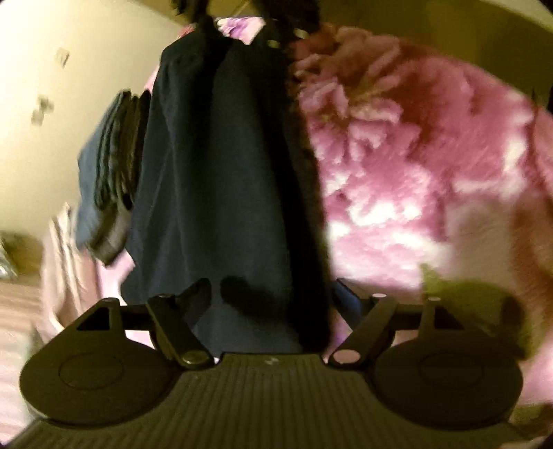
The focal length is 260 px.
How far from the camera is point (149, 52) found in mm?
1205

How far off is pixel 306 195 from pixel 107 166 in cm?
40.9

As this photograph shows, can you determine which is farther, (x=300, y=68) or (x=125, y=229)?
(x=125, y=229)

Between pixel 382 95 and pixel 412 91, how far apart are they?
0.02m

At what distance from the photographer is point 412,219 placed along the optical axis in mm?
119

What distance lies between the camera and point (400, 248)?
121mm

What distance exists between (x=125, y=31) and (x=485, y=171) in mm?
1781

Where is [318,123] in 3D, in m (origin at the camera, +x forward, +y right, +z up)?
(0.176, 0.034, 0.072)

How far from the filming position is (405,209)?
0.404 feet

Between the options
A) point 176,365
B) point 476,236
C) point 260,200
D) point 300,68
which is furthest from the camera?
point 300,68

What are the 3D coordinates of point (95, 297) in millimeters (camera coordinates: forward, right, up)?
(599, -518, -221)

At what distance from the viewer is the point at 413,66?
127mm

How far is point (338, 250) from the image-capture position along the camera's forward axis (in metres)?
0.15

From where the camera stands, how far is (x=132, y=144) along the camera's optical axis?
443mm

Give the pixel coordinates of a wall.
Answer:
[69,86]

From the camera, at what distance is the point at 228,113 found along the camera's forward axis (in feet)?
0.58

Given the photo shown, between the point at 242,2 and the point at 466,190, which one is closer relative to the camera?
the point at 466,190

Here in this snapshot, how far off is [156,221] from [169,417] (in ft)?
0.70
